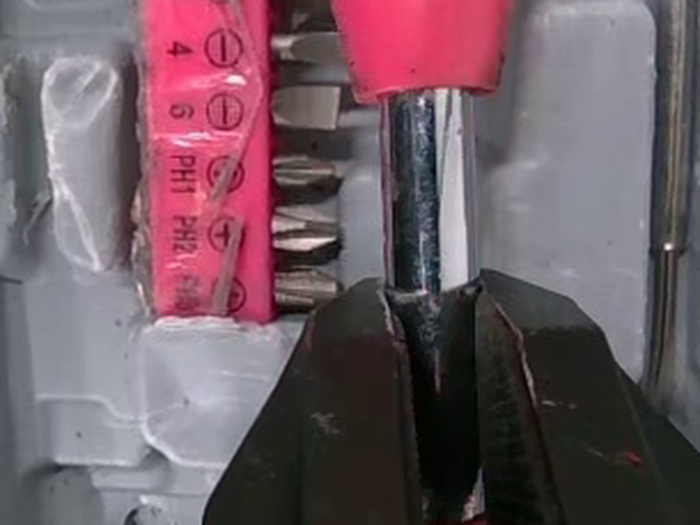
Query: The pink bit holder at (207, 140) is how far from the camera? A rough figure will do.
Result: about 11 cm
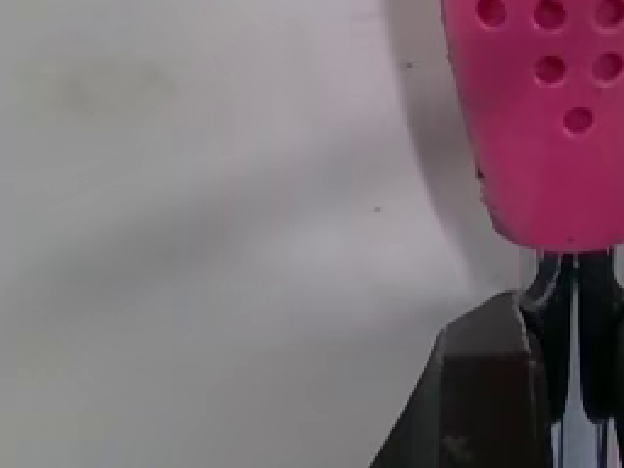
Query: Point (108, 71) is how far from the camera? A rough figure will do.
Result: about 10 cm
